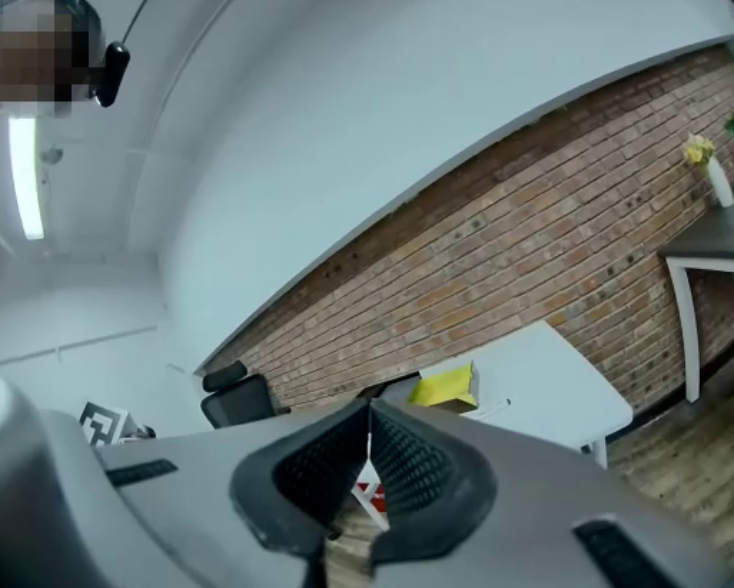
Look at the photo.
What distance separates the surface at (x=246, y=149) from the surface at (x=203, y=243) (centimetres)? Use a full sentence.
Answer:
The surface at (x=246, y=149) and the surface at (x=203, y=243) are 81.7 centimetres apart.
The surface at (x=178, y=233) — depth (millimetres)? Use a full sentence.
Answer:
In this image, the depth of the surface at (x=178, y=233) is roughly 1739 millimetres.
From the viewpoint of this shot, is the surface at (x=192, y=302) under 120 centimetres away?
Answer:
No.
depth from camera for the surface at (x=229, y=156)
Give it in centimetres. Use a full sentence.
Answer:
The surface at (x=229, y=156) lies at roughly 121.6 centimetres from the camera.
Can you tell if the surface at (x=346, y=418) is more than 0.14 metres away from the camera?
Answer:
No.
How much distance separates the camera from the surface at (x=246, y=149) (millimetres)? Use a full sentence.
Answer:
The distance between the lens and the surface at (x=246, y=149) is 1128 millimetres.
